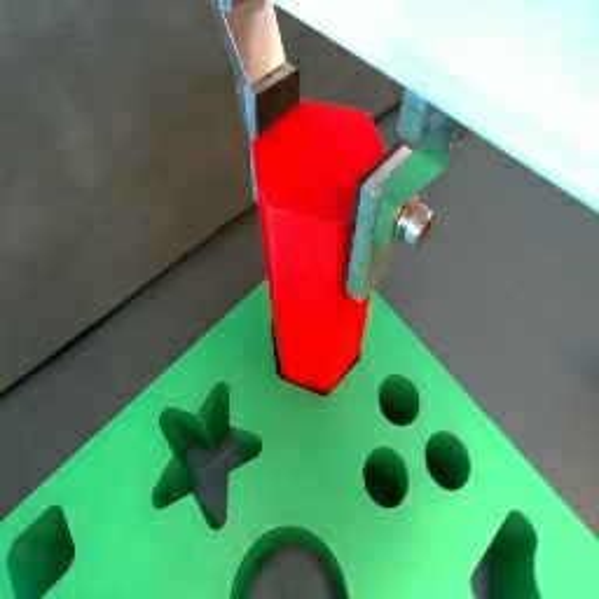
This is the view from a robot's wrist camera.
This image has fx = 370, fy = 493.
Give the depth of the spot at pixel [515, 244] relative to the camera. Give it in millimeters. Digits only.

295

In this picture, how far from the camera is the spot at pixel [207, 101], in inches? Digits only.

11.1

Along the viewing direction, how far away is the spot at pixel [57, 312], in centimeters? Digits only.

25.9

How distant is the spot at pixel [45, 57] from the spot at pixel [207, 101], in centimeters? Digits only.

10.5

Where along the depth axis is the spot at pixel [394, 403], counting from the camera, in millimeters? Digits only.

217

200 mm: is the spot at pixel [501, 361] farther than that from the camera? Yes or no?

Yes

